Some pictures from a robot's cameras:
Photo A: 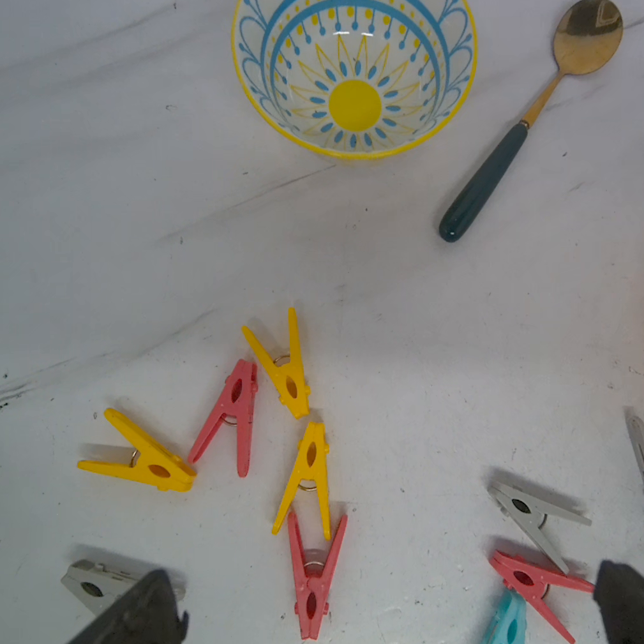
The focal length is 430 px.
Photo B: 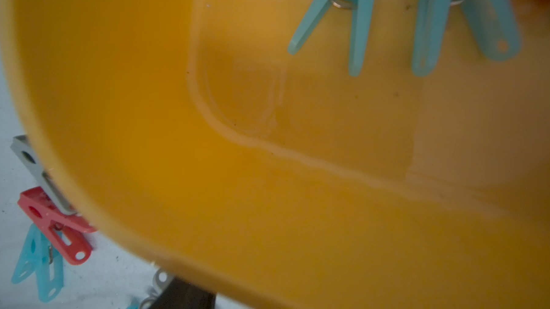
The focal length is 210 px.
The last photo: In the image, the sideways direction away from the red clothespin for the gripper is right.
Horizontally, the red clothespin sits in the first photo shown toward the right.
